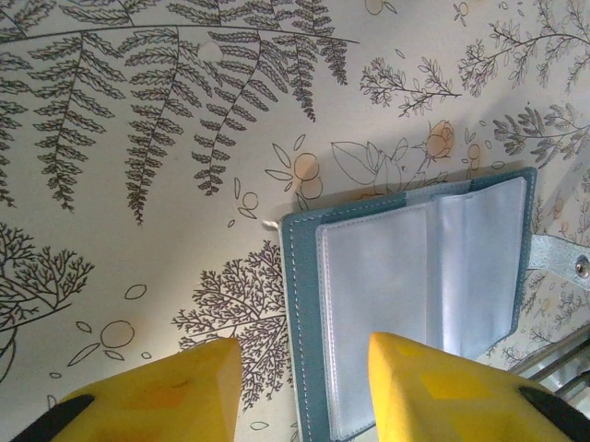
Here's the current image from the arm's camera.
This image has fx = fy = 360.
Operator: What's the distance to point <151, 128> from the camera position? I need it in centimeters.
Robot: 10.2 centimeters.
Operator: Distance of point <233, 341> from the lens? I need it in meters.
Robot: 0.087 meters.
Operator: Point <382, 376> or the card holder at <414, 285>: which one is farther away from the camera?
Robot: The card holder at <414, 285>.
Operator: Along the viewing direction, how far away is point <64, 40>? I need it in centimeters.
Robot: 8.9 centimeters.
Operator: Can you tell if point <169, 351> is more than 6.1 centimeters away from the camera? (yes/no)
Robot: Yes.
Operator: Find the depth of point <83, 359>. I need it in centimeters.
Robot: 10.4 centimeters.
